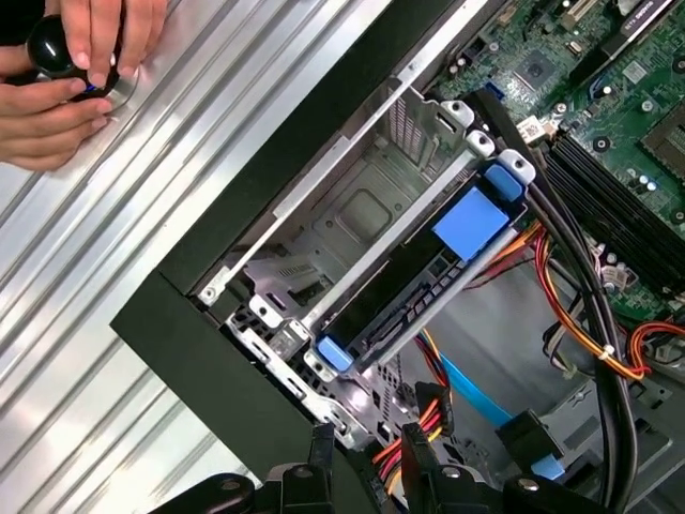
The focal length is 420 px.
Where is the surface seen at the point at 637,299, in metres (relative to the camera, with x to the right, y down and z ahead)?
(0.215, 0.027, 0.305)

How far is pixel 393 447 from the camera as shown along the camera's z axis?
0.560 ft

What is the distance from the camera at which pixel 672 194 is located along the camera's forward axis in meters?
0.299

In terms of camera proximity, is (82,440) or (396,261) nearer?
(396,261)

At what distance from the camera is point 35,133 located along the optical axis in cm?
33.6

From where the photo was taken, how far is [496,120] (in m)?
0.247

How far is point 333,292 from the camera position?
19.4 centimetres

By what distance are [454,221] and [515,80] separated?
0.188 meters

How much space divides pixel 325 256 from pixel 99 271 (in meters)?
0.209

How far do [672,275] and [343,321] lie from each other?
10.00 inches

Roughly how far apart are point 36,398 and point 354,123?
40.7 centimetres

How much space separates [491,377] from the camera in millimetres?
337

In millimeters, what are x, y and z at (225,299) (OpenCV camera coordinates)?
(-51, 16, 185)

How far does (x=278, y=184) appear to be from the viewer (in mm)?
174

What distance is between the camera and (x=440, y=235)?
18.3 centimetres

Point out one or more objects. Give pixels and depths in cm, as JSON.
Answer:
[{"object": "round black knob", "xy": [48, 44], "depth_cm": 31.8}, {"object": "perforated metal drive cage", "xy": [353, 214], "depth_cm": 34.2}, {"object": "disk", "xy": [423, 301], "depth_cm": 19.4}]

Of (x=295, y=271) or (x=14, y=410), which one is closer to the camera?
(x=295, y=271)

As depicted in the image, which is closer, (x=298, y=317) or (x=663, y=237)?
(x=298, y=317)
